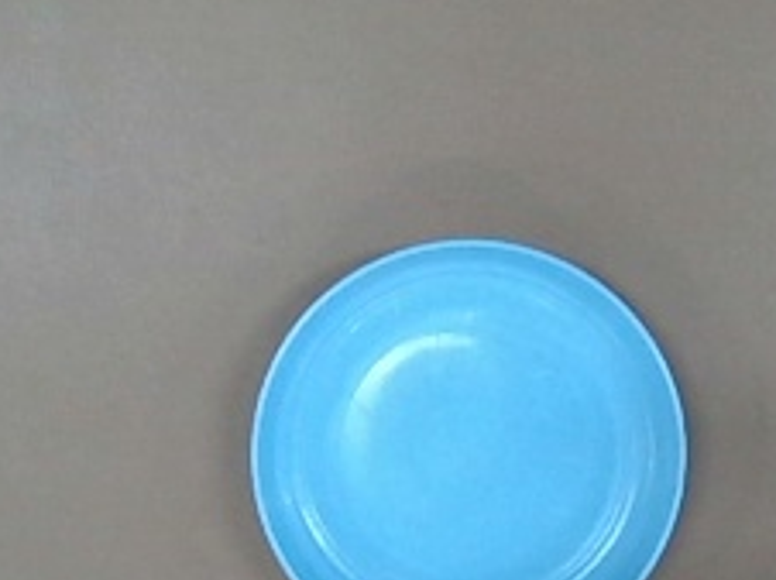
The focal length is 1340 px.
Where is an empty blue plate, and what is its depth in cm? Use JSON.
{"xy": [465, 451], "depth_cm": 63.0}
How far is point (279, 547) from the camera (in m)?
0.62
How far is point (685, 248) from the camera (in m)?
0.63
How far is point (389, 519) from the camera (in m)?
0.63
